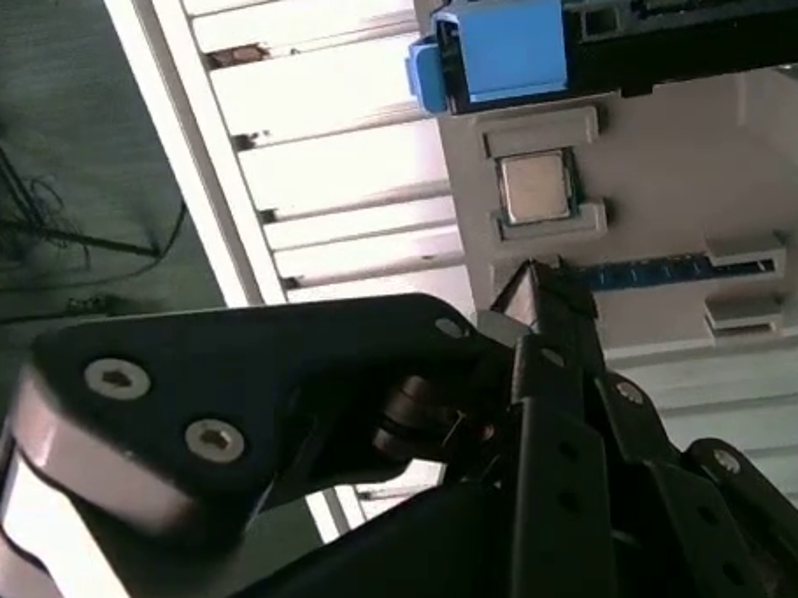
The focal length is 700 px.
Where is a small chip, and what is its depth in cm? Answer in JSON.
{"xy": [535, 188], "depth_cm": 34.2}
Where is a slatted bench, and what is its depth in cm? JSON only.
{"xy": [321, 127], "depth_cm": 34.9}
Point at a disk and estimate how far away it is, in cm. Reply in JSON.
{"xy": [637, 21], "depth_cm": 17.7}
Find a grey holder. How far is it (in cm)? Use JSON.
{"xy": [711, 163], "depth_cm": 34.1}
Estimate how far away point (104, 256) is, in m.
1.314
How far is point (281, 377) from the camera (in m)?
0.087
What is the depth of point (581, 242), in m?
0.365
